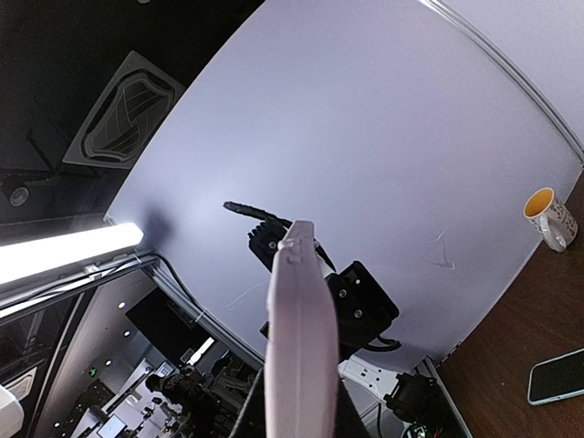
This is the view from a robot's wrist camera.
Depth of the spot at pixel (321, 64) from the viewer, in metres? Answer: I'd say 0.680 metres.
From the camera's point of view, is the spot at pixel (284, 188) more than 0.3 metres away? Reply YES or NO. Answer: YES
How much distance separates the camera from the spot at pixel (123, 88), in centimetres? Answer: Approximately 184.4 centimetres.
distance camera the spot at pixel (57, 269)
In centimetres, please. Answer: About 41.4 centimetres.
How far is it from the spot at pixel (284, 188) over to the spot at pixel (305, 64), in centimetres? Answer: Roughly 30.6 centimetres.
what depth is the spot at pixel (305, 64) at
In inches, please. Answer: Looks like 26.9 inches.
